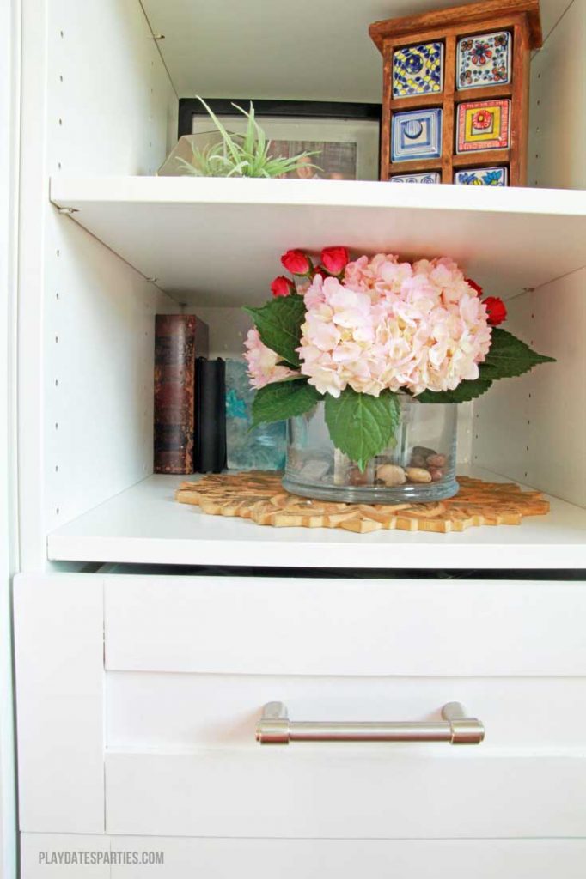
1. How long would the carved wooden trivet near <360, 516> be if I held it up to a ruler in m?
0.35 m
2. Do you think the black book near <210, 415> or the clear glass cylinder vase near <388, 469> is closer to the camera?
the clear glass cylinder vase
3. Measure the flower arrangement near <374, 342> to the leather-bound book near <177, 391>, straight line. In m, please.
0.33 m
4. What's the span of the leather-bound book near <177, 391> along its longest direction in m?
0.19 m
